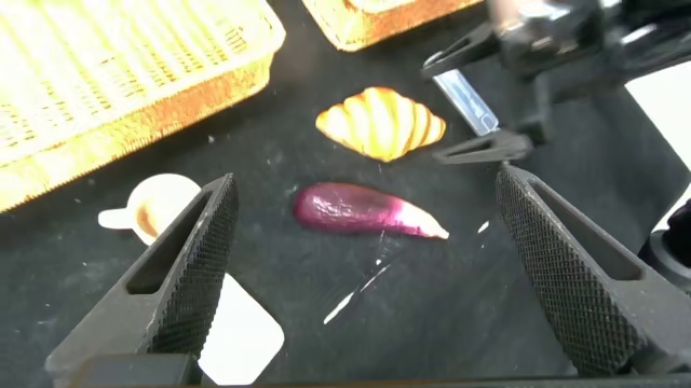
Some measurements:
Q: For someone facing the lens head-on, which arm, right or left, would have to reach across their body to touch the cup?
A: left
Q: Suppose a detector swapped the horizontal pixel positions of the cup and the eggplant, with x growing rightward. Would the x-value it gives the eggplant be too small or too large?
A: too small
